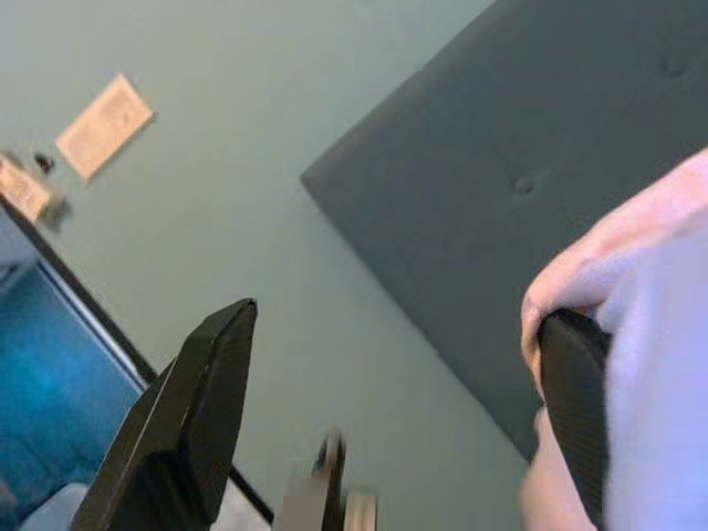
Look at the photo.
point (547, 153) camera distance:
56 cm.
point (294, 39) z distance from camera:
66 cm.
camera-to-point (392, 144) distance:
58 cm.
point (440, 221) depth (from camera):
58 cm.
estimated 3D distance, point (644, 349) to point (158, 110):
76 cm.
